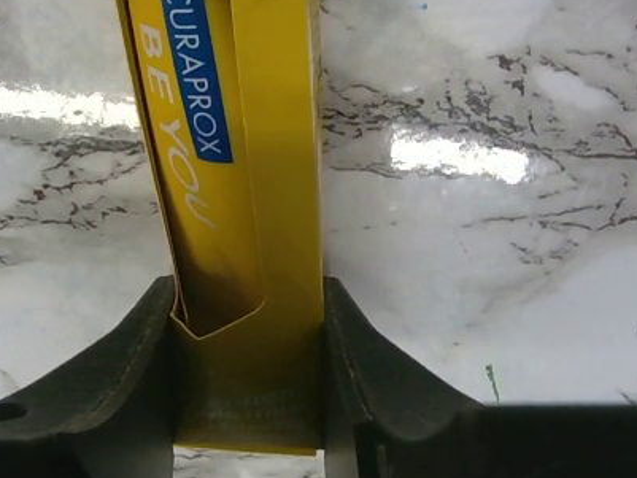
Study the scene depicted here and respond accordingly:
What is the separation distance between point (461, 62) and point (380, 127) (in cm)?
2.1

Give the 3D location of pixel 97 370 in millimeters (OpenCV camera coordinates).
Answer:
(-32, 19, 89)

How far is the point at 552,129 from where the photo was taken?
13.6cm

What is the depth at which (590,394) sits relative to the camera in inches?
6.81

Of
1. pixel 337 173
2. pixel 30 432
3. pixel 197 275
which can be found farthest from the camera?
pixel 337 173

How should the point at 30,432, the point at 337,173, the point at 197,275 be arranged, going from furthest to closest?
the point at 337,173 > the point at 197,275 > the point at 30,432

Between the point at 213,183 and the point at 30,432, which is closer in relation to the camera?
the point at 30,432

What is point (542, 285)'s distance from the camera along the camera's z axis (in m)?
0.156

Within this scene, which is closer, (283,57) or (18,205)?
(283,57)

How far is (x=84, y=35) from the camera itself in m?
0.124

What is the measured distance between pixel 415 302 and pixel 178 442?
2.58 inches

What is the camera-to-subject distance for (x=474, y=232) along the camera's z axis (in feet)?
0.486

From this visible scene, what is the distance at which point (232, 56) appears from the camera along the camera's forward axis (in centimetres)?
9.6

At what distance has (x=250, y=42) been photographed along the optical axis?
9.2 centimetres

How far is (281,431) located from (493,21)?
9.4 cm

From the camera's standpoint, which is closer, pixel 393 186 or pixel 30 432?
pixel 30 432

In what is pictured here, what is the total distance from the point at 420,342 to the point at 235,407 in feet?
0.186

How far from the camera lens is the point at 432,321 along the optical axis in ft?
0.527

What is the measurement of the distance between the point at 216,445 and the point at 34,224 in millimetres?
68

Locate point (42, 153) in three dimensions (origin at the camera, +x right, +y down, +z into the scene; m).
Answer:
(-0.063, -0.019, 0.137)

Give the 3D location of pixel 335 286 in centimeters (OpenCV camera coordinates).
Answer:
(0.4, 1.0, 13.4)

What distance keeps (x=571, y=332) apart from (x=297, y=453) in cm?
7.7

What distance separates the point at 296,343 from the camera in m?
0.121
